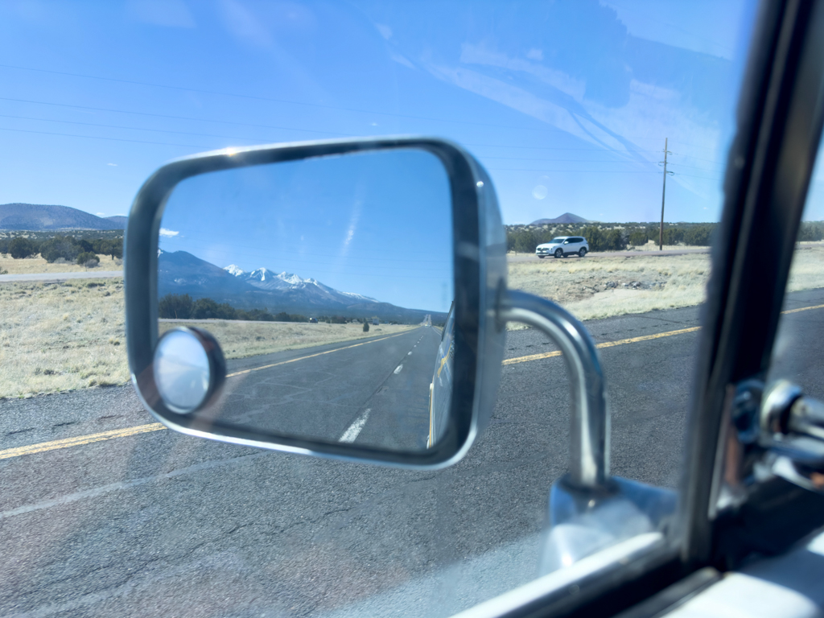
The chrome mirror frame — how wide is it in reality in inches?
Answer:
7.5 inches
